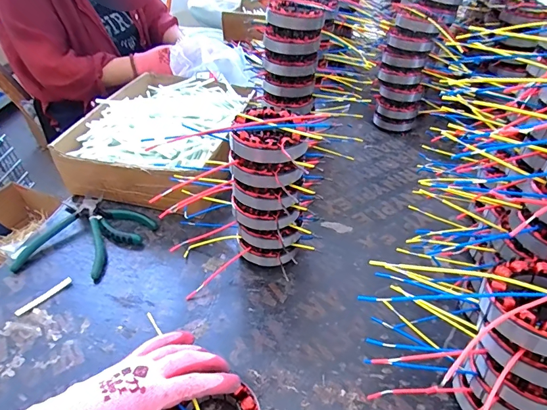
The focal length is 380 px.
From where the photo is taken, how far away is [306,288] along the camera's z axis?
0.487m

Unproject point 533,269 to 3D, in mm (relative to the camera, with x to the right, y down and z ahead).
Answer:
(218, 54, 316)

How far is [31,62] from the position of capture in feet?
2.884

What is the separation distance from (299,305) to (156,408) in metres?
0.208

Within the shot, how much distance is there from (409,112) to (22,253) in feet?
2.351

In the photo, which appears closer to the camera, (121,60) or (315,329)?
(315,329)

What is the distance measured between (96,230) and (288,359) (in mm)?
320

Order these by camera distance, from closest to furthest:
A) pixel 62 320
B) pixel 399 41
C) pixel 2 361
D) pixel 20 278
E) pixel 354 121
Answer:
1. pixel 2 361
2. pixel 62 320
3. pixel 20 278
4. pixel 399 41
5. pixel 354 121

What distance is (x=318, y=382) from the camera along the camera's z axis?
39.4 centimetres

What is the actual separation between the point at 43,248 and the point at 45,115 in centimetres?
63.7

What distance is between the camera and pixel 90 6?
88.4 centimetres

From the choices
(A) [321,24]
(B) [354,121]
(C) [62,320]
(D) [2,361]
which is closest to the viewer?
(D) [2,361]

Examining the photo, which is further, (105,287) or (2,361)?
(105,287)

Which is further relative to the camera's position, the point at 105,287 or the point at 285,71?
the point at 285,71

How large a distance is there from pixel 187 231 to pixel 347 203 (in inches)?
10.28

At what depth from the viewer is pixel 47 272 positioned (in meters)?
0.493

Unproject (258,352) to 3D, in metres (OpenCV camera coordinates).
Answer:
(-0.017, 0.164, 0.420)

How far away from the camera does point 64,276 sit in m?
0.488

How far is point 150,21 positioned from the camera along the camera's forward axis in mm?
1083

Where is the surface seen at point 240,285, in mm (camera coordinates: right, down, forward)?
(-42, 104, 490)

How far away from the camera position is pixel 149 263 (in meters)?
0.512

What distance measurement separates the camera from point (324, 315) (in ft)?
1.497

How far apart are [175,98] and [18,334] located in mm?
461
